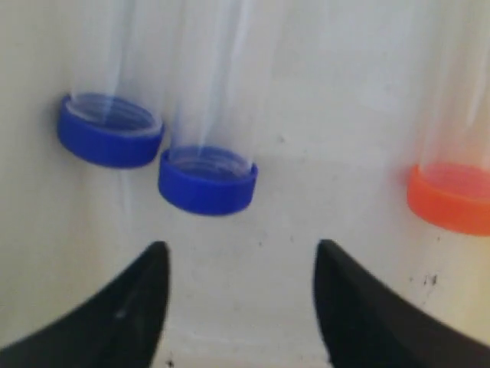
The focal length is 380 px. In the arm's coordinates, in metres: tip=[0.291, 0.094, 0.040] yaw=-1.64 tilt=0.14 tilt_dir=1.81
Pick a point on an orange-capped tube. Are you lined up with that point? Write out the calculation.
Orange-capped tube: at (448, 193)
Going straight down, the gripper lands at: (253, 209)
Offset right in the picture ≈ 0.063 m
Offset up in the picture ≈ 0.024 m
Picture right, in the arm's axes = (cos(yaw), sin(yaw)) = (cos(-1.64), sin(-1.64)) = (-0.069, -0.998)
Picture up, in the arm's axes = (-sin(yaw), cos(yaw)) = (0.998, -0.069)
Move = offset right · picture right + offset up · picture up = 0.063 · (-0.069, -0.998) + 0.024 · (0.998, -0.069) = (0.020, -0.065) m
Goal = tip + move = (0.291, 0.094) + (0.020, -0.065) = (0.311, 0.029) m
Length of the move = √(0.020² + (-0.065)²) = 0.068 m
Lined up (within 0.02 m)? 0.068 ≥ 0.02, so no
